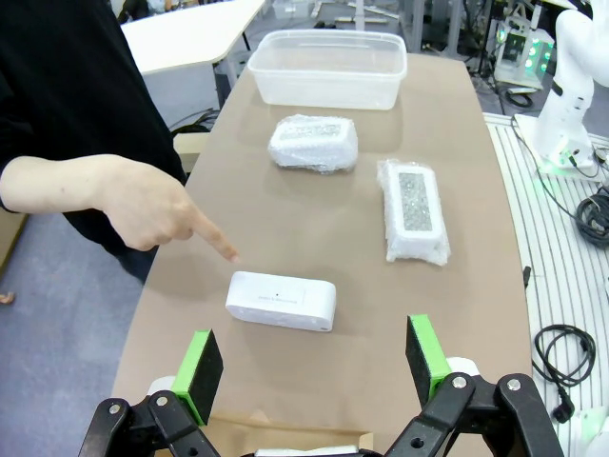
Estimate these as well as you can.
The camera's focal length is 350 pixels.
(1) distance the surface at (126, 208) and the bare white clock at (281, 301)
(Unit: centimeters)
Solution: 20.8 centimeters.
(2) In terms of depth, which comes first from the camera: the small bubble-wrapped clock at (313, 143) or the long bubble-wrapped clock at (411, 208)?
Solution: The long bubble-wrapped clock.
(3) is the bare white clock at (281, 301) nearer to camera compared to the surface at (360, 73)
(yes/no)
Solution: Yes.
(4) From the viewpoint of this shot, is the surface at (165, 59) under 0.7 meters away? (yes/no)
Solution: No.
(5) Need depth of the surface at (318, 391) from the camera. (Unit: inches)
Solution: 16.2 inches.
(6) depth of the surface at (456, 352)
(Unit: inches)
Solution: 16.6 inches.
